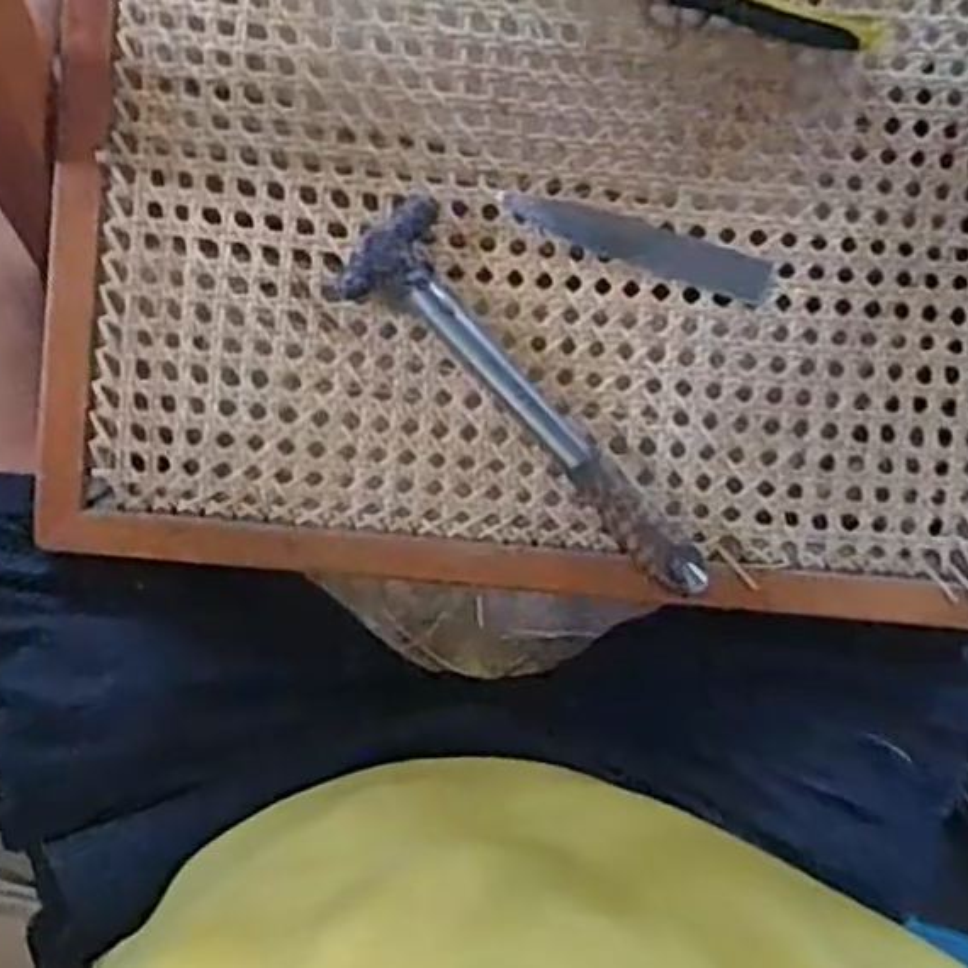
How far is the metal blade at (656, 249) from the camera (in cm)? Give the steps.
Opposite edges: (502, 200), (774, 288)
Real size across the line of sight ≈ 14.4 cm
Size in pixels = √((774 − 502)² + (288 − 200)²) = 286 px
Focal length ≈ 1120 px
Distance from the camera = focal length × real size / size in pixels = 1120 × 14.4 / 286 = 56.4 cm
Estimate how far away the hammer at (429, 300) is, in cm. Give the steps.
Opposite edges: (345, 262), (709, 583)
Real size across the line of sight ≈ 24.3 cm
Size in pixels = √((709 − 345)² + (583 − 262)²) = 485 px
Distance from the camera = focal length × real size / size in pixels = 1120 × 24.3 / 485 = 56.1 cm
